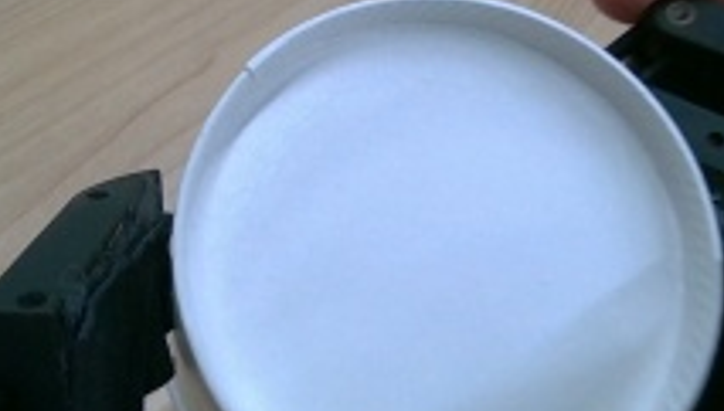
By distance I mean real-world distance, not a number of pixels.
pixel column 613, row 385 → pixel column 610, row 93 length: 0.04 m.
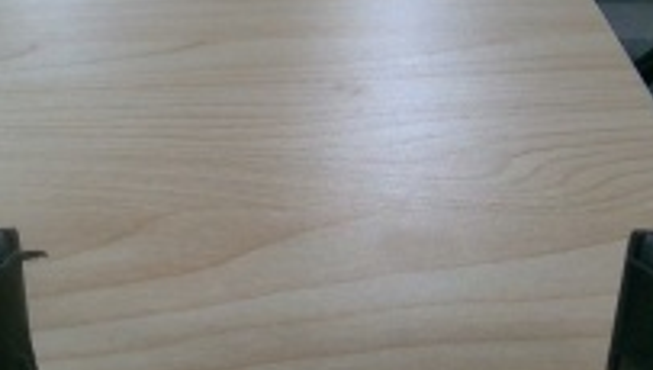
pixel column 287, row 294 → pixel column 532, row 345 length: 0.06 m.
